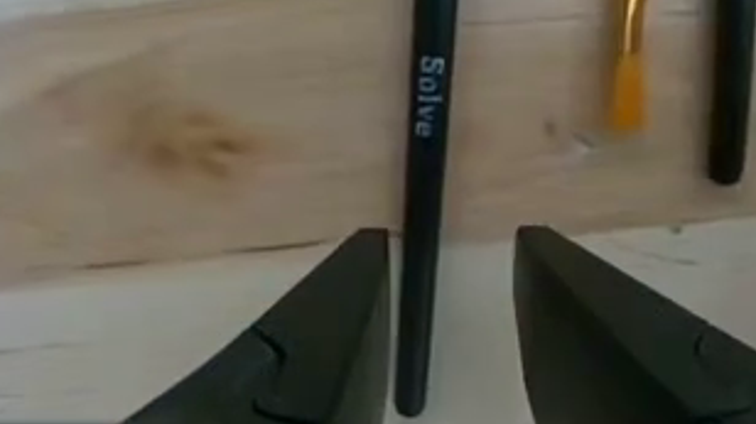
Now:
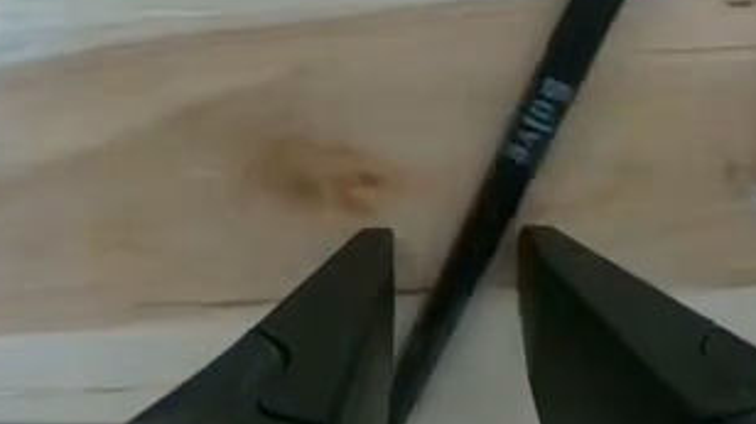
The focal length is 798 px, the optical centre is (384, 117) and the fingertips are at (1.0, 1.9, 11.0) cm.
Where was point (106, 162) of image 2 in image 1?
out of view
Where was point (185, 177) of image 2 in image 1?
[59, 148]
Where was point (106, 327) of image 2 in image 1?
out of view
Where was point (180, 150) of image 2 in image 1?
[53, 123]
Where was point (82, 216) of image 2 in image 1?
out of view
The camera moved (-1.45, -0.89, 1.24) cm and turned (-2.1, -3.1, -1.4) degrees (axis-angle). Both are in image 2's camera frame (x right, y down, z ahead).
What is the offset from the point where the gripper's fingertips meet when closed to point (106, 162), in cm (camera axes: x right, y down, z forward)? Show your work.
Same point in image 1: out of view, so can't triangulate
Estimated depth ≈ 10.4 cm
Right of the camera = (x - centre x) × depth / focal length = (106 - 384) × 10.4 / 798 = -3.6 cm
Down from the camera = (y - centre y) × depth / focal length = (162 - 117) × 10.4 / 798 = 0.6 cm
From the fingertips = (right, down, depth) - fingertips = (-3.6, 0.6, 10.4) - (1.0, 1.9, 11.0) = (-4.6, -1.3, -0.6) cm
Between the fingers? maybe
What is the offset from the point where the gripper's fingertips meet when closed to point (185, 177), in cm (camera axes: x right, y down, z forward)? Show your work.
Same point in image 1: (59, 148)
Lens distortion: small
Without the rotation = (59, 148) rotated by (2.1, 3.1, 1.4) degrees = (108, 111)
Shift in x = 108 - 185 = -77 px
Pixels from centre = 108 - 384 = -276 px
Depth = (focal length × move right - pixels from centre × move ahead) / shift = (798 × (-1.45) - (-276) × 1.24) / (-77) = (-1157.1 - (-342.24)) / (-77) = -814.86 / (-77) = 10.6 cm
Right of the camera = (x - centre x) × depth / focal length = (185 - 384) × 10.6 / 798 = -2.6 cm
Down from the camera = (y - centre y) × depth / focal length = (177 - 117) × 10.6 / 798 = 0.8 cm
From the fingertips = (right, down, depth) - fingertips = (-2.6, 0.8, 10.6) - (1.0, 1.9, 11.0) = (-3.6, -1.1, -0.4) cm
Between the fingers? maybe
